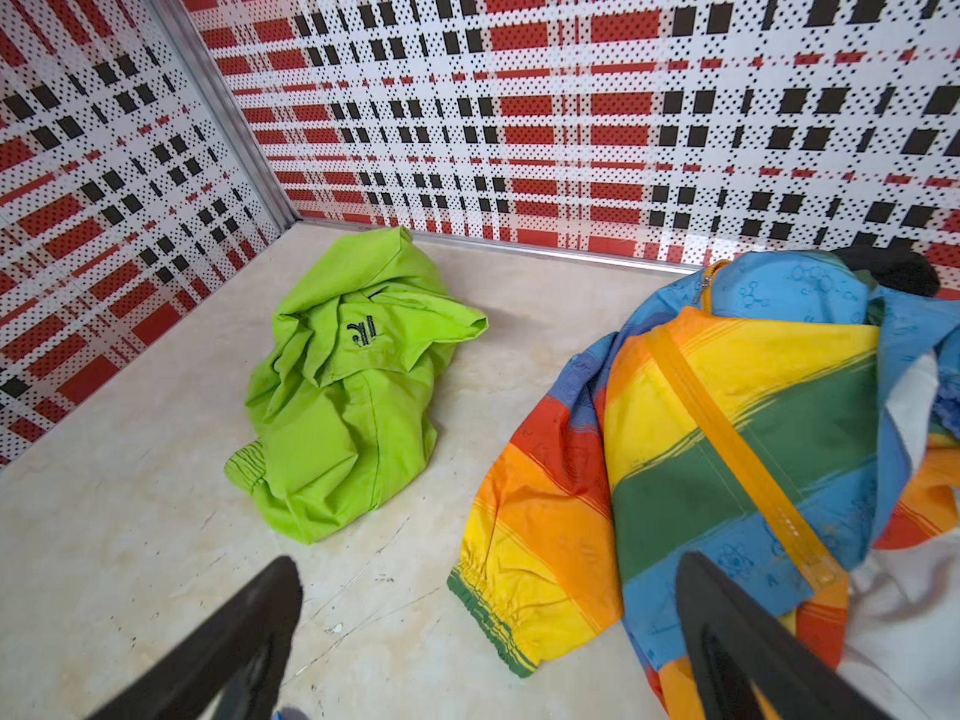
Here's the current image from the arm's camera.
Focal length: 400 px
Does the end effector need a leftward or rightward shift to align with the cloth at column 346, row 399?
1: right
2: left

2

